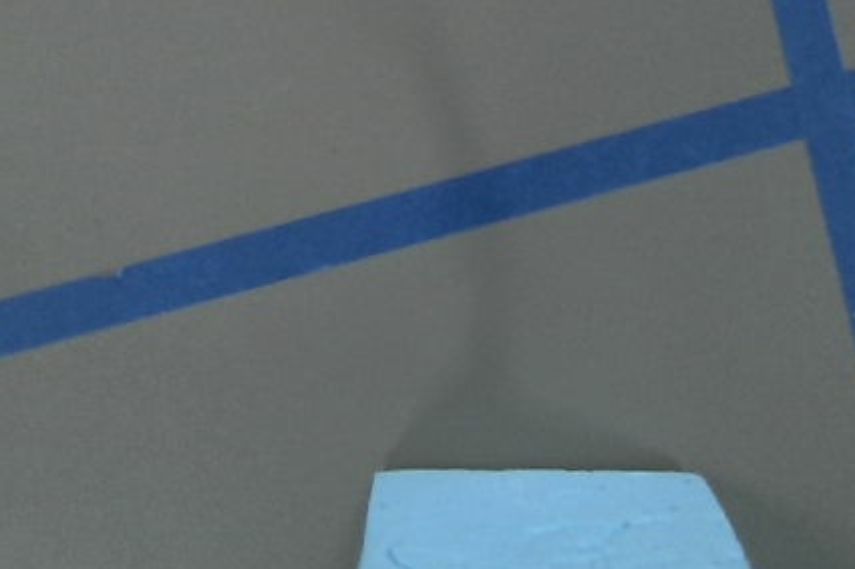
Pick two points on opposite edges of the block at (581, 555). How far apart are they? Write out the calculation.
Actual span ≈ 5.7 cm
Edges: (363, 555), (743, 555)
Span in the image = 743 - 363 = 380 px
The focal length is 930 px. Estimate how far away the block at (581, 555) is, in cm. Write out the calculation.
Distance from the camera = focal length · actual span / span in the image = 930 · 5.7 / 380 = 13.9 cm
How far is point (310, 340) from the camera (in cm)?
17.1
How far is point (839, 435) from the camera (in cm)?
17.5
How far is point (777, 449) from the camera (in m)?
0.175
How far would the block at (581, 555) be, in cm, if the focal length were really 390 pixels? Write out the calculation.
Distance from the camera = focal length · actual span / span in the image = 390 · 5.7 / 380 = 5.8 cm
